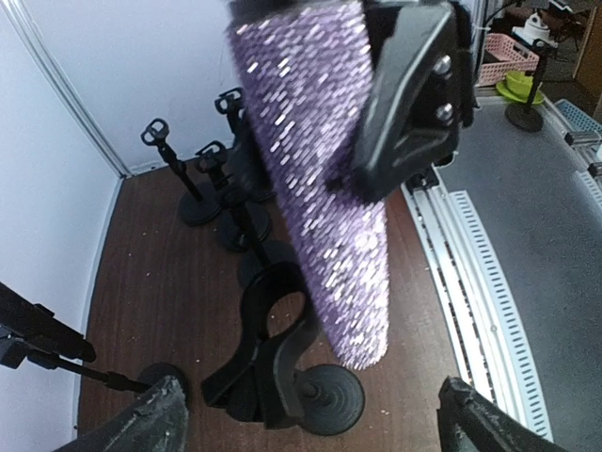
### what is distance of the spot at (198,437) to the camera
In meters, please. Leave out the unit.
0.414

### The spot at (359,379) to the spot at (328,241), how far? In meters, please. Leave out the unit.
0.394

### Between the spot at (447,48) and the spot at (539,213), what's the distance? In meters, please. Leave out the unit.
0.601

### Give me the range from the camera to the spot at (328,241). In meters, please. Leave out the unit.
0.111

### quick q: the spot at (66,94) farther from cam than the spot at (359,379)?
Yes.

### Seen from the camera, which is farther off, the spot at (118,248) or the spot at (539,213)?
spot at (118,248)

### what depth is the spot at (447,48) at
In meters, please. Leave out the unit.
0.093

